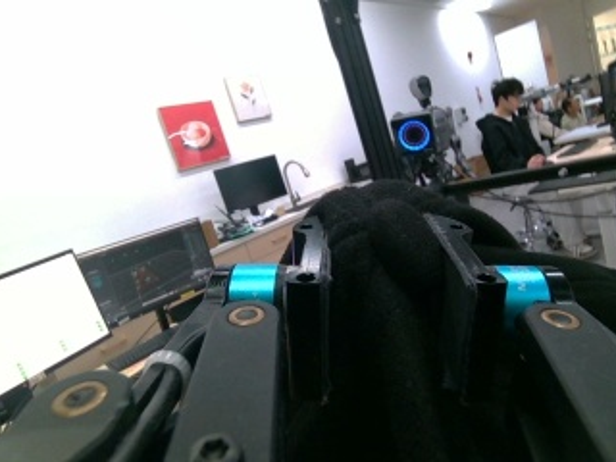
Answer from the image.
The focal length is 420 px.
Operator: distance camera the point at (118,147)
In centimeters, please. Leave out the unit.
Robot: 289.8
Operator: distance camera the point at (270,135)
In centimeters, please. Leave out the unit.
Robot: 362.3
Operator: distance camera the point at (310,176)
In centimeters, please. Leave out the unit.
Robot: 380.4
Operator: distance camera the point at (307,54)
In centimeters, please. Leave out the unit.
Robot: 391.9
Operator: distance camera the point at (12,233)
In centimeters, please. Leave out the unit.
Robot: 250.3
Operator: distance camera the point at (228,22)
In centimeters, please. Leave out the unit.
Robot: 346.9
